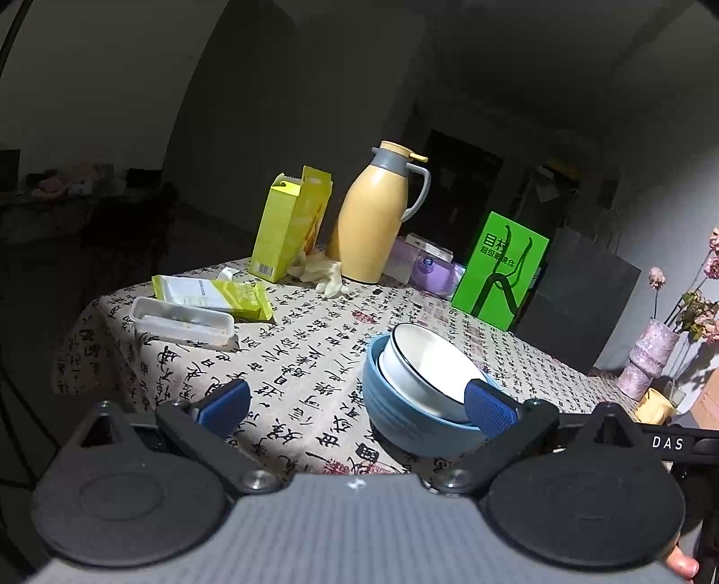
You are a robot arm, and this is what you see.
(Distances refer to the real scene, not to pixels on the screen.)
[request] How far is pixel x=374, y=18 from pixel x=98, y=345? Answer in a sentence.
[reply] The vector from pixel x=374, y=18 to pixel x=98, y=345 has a length of 3.601 meters.
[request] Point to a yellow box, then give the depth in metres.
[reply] x=288, y=225, 0.532 meters
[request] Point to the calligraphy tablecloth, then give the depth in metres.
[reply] x=292, y=360, 0.382 meters
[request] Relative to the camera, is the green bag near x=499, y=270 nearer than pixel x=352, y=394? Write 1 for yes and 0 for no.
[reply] 0
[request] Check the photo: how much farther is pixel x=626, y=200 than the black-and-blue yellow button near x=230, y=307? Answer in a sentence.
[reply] I can't tell, because I don't see any black-and-blue yellow button.
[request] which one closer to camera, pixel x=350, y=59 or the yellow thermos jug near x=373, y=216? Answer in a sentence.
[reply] For pixel x=350, y=59 versus the yellow thermos jug near x=373, y=216, closer to the camera is the yellow thermos jug near x=373, y=216.
